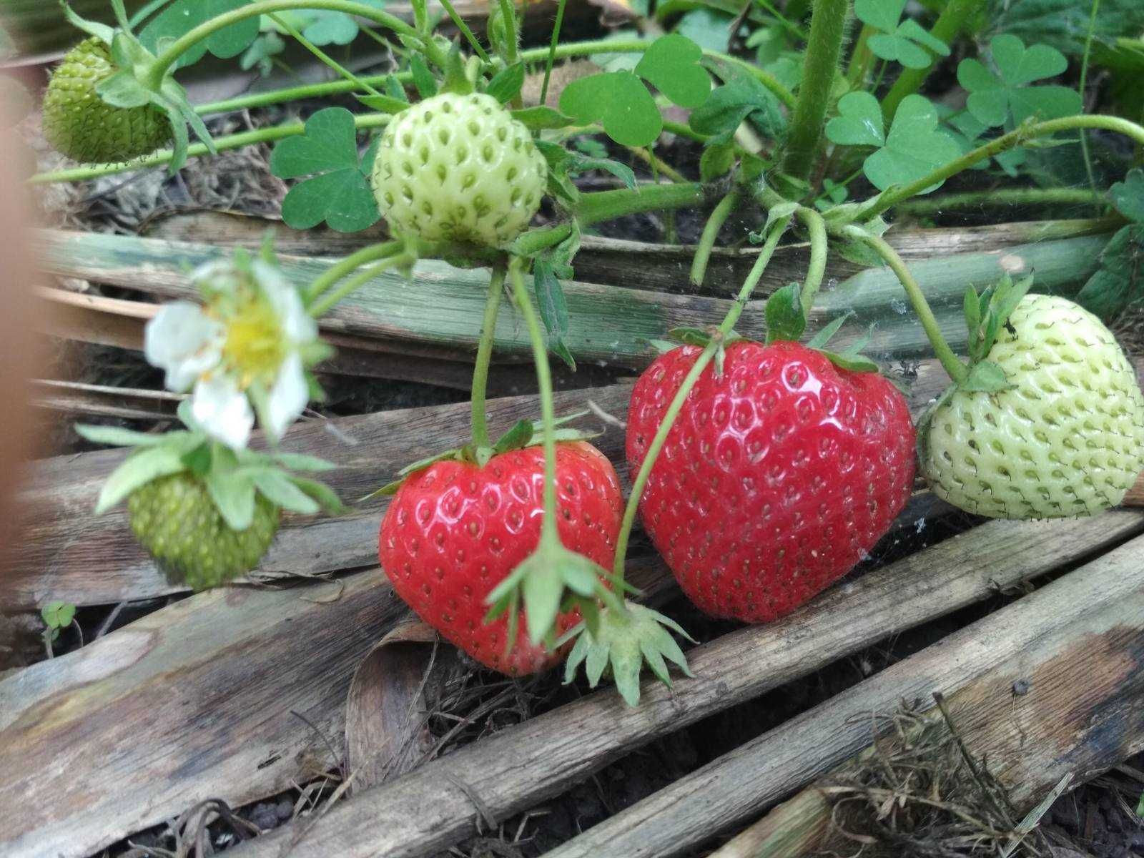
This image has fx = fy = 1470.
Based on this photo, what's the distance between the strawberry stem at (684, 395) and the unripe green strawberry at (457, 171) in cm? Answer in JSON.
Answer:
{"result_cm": 4.3}
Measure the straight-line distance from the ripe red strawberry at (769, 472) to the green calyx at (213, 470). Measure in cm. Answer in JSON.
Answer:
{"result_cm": 7.6}
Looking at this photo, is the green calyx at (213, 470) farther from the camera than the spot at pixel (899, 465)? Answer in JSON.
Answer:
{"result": false}
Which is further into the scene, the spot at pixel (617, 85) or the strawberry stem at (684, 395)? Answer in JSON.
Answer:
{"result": "spot at pixel (617, 85)"}
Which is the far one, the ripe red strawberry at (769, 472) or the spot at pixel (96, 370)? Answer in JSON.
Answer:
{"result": "spot at pixel (96, 370)"}
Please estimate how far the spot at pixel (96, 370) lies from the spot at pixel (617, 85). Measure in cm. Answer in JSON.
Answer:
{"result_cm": 10.8}
